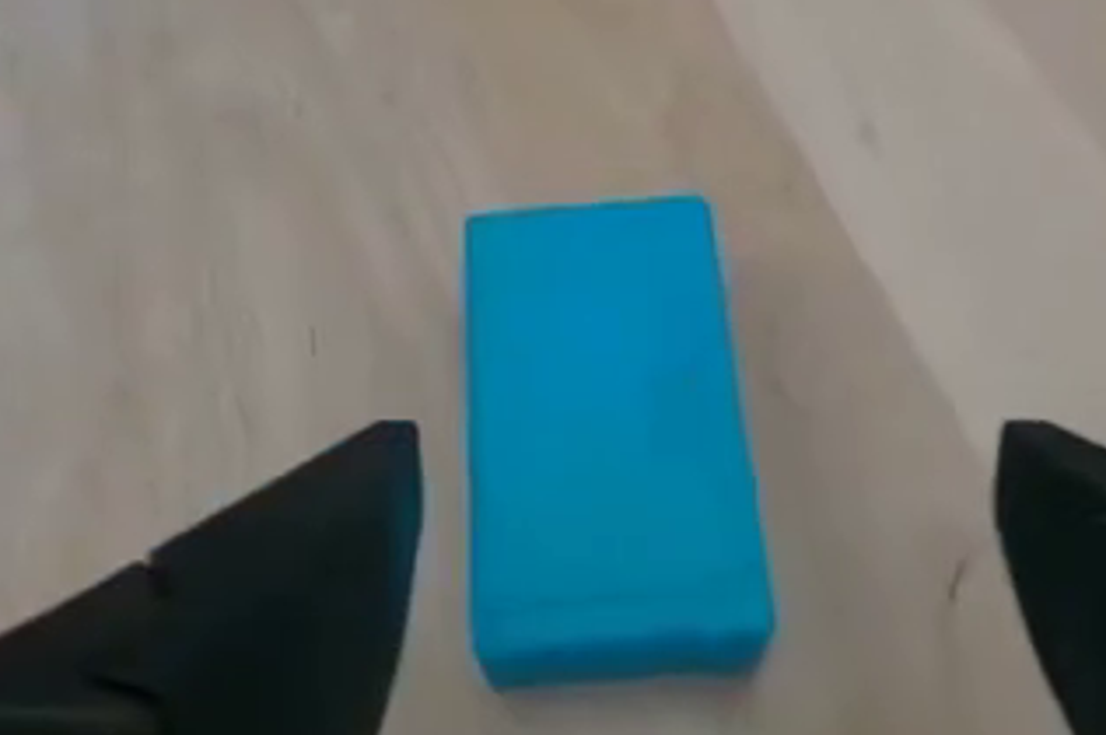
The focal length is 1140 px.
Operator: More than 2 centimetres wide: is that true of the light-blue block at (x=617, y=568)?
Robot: yes
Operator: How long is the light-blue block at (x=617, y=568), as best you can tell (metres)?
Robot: 0.062 metres
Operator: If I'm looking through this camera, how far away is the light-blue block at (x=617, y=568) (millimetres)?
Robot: 131 millimetres
